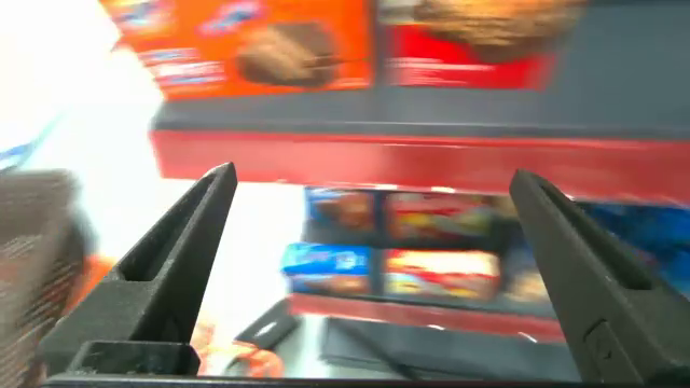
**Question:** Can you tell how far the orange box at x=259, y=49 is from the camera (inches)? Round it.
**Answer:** 9 inches

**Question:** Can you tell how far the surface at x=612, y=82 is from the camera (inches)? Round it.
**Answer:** 10 inches

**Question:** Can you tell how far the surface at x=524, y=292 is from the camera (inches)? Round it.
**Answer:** 21 inches

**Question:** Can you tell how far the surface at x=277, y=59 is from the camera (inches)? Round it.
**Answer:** 10 inches

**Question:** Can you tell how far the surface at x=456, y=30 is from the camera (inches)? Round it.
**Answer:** 8 inches

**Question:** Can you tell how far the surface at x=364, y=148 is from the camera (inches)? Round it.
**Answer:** 10 inches

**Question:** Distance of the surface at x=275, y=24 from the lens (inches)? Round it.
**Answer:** 9 inches

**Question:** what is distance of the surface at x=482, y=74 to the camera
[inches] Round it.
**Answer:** 10 inches

